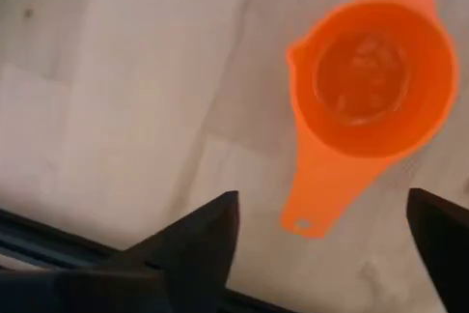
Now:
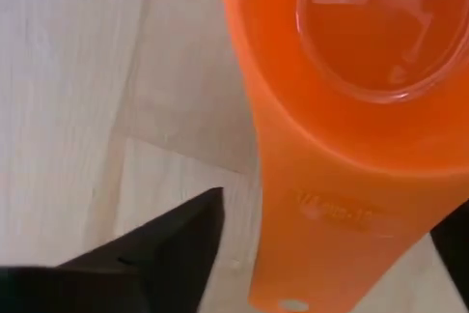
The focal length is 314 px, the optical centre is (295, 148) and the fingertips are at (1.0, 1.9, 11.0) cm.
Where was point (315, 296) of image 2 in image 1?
[313, 218]
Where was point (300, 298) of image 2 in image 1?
[306, 218]
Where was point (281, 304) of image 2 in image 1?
[295, 222]
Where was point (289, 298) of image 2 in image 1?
[300, 219]
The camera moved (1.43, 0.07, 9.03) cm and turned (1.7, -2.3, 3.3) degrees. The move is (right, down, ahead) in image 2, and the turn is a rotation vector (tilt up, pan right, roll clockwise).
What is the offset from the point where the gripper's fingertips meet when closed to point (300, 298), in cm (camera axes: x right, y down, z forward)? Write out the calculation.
In image 1: (306, 218)
Lens distortion: small
Corrected for the turn = (306, 218) rotated by (-1.7, 2.3, -3.3) degrees = (323, 227)
Shift in y = 227 − 298 = -71 px
Pixels from centre = 227 − 148 = 79 px
Depth = (focal length × move down − pixels from centre × move ahead) ÷ shift = (314 × 0.07 − 79 × 9.03) ÷ (-71) = (21.98 − 713.37) ÷ (-71) = -691.39 ÷ (-71) = 9.7 cm
Right of the camera = (x − centre x) × depth ÷ focal length = (300 − 295) × 9.7 ÷ 314 = 0.2 cm
Down from the camera = (y − centre y) × depth ÷ focal length = (298 − 148) × 9.7 ÷ 314 = 4.6 cm
From the fingertips = (right, down, depth) − fingertips = (0.2, 4.6, 9.7) − (1.0, 1.9, 11.0) = (-0.8, 2.7, -1.3) cm
Between the fingers? no
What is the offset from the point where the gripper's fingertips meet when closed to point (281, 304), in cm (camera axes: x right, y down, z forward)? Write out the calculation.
In image 1: (295, 222)
Lens distortion: small
Corrected for the turn = (295, 222) rotated by (-1.7, 2.3, -3.3) degrees = (312, 231)
Shift in y = 231 − 304 = -73 px
Pixels from centre = 231 − 148 = 83 px
Depth = (focal length × move down − pixels from centre × move ahead) ÷ shift = (314 × 0.07 − 83 × 9.03) ÷ (-73) = (21.98 − 749.49) ÷ (-73) = -727.51 ÷ (-73) = 10.0 cm
Right of the camera = (x − centre x) × depth ÷ focal length = (281 − 295) × 10.0 ÷ 314 = -0.4 cm
Down from the camera = (y − centre y) × depth ÷ focal length = (304 − 148) × 10.0 ÷ 314 = 5.0 cm
From the fingertips = (right, down, depth) − fingertips = (-0.4, 5.0, 10.0) − (1.0, 1.9, 11.0) = (-1.4, 3.1, -1.0) cm
Between the fingers? no
